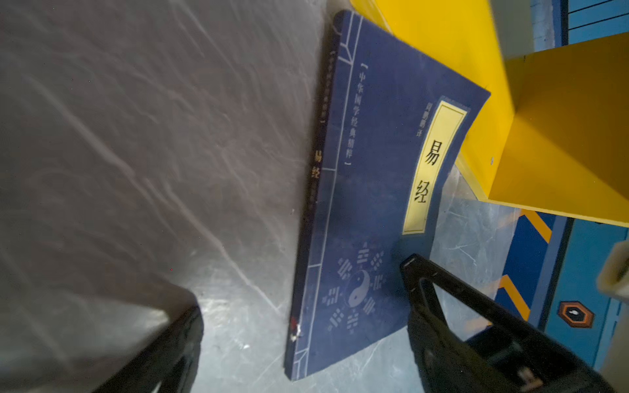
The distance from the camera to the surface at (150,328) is 8.7 centimetres.
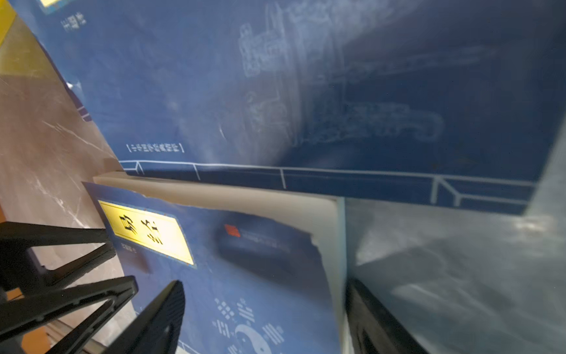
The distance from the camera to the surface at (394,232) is 8.6 centimetres.
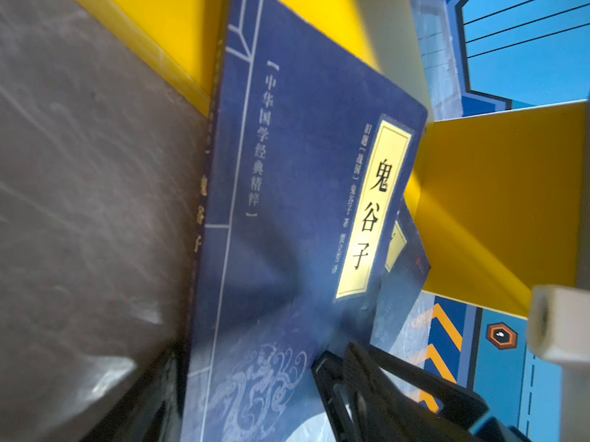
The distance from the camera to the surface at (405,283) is 24.8 centimetres.
